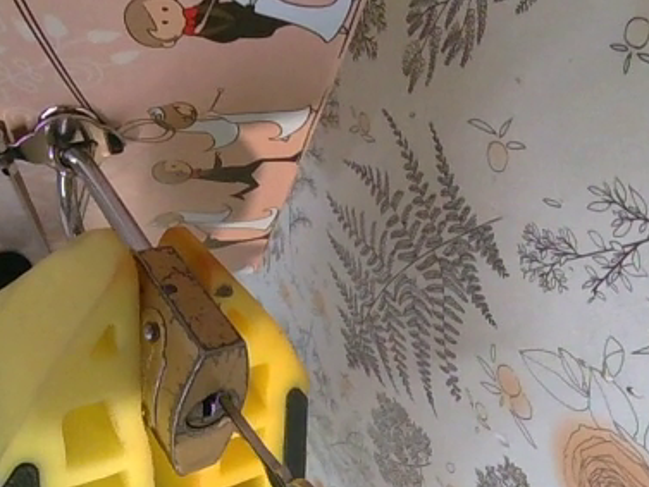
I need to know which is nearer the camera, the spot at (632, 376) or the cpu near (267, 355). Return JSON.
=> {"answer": null}
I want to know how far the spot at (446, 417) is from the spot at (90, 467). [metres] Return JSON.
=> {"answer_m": 0.161}
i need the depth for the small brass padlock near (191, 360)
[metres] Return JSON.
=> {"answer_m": 0.097}
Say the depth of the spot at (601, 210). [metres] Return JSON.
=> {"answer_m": 0.144}
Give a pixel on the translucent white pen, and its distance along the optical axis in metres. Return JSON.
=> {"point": null, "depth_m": null}
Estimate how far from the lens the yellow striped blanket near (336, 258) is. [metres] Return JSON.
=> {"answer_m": null}
